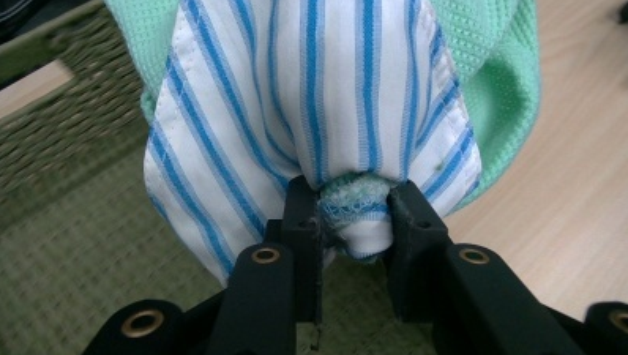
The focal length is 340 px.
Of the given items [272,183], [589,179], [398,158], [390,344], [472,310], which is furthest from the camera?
[589,179]

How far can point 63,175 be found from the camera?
31.4cm

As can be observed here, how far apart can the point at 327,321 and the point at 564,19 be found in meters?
0.405

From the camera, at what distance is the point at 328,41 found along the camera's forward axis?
7.9 centimetres

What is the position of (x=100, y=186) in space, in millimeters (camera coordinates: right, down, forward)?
(-192, 9, 309)

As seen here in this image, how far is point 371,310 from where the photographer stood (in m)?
0.262

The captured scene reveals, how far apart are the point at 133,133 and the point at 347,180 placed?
0.303 metres

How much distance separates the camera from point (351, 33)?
79 millimetres

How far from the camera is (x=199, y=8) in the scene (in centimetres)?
9.5

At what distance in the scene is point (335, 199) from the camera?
8.9 centimetres

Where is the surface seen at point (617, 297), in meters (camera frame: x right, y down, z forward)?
(0.240, 0.095, 0.264)

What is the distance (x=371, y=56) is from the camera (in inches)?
3.16

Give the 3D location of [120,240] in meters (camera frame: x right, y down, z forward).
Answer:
(-0.163, 0.053, 0.290)

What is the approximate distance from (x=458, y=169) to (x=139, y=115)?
12.60 inches

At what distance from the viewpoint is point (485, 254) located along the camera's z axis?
71mm

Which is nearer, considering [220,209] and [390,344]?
[220,209]

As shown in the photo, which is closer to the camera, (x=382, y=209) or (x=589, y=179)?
(x=382, y=209)

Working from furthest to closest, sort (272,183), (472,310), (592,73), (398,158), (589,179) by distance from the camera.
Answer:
(592,73), (589,179), (272,183), (398,158), (472,310)

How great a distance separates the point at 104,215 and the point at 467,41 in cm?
31.1

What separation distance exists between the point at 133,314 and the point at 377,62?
0.072m

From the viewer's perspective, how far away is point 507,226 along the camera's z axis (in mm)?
287

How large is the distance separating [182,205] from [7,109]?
1.111 feet

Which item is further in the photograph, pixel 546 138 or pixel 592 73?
pixel 592 73
